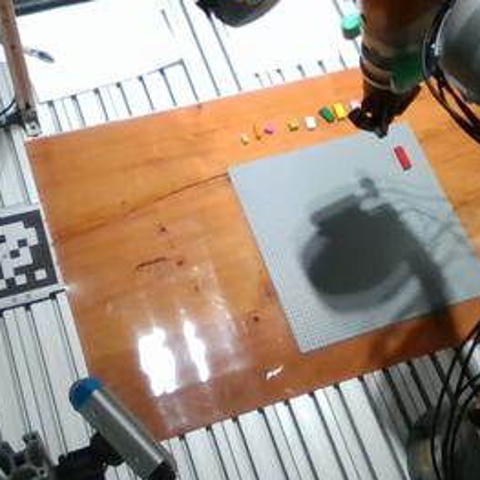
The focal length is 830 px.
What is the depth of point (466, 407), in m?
1.010
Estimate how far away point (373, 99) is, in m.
1.229
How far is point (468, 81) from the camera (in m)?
0.879
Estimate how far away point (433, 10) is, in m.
1.013
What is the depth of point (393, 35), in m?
1.063
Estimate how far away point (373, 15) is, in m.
1.044
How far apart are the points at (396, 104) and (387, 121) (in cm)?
5.9
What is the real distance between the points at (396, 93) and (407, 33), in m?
0.153
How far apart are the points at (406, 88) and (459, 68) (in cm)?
31.0
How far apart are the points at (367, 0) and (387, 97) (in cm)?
20.9
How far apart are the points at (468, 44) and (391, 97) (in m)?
0.339
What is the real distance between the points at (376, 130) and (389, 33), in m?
0.278
